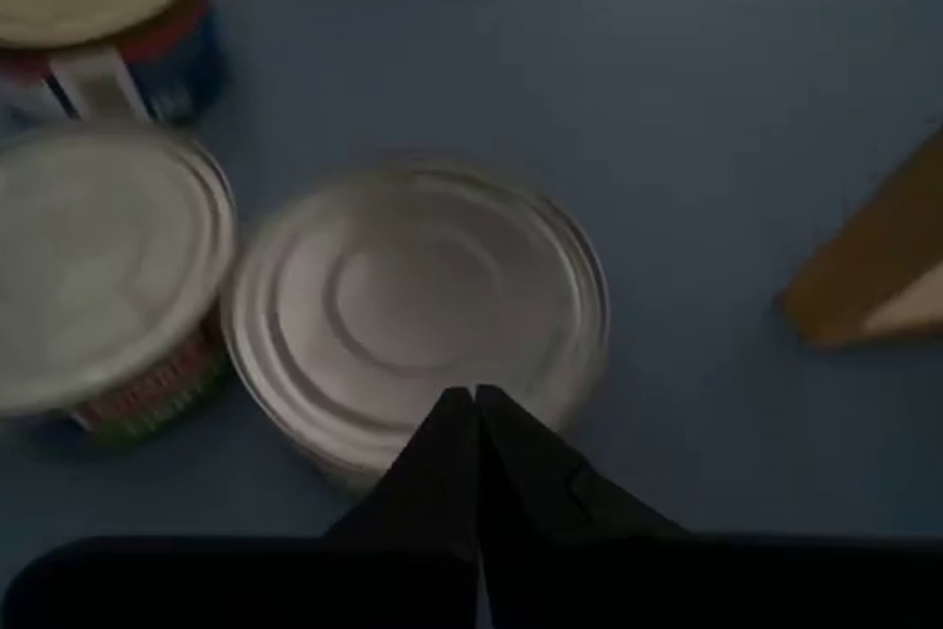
Say the move that gets the fingers lined up with the can at (x=420, y=287). (in m)
=> Left by 0.009 m and up by 0.015 m
Please report the left/right offset of the silver-topped tin at (x=45, y=278) from the gripper. (in m)
=> Left by 0.093 m
In the gripper's own coordinates, how far up or down is the silver-topped tin at (x=45, y=278) from its approach axis, in m?
=> Up by 0.016 m
Still short of the can at (x=420, y=287) after the jaws advance 0.059 m straight ahead? Return a boolean.
=> False
how far forward must the claw go to be level with the silver-topped tin at (x=45, y=278)
(in m)
=> 0.031 m
